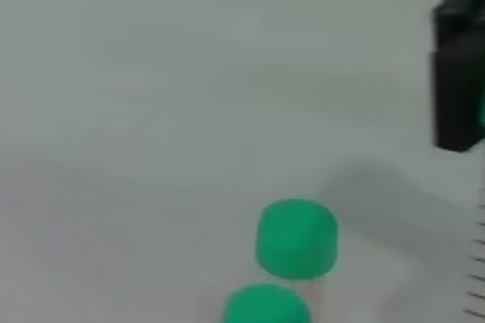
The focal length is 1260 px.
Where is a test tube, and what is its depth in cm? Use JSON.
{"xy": [299, 228], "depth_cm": 31.9}
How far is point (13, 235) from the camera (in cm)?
48.8
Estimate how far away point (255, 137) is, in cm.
56.2
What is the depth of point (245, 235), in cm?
50.3
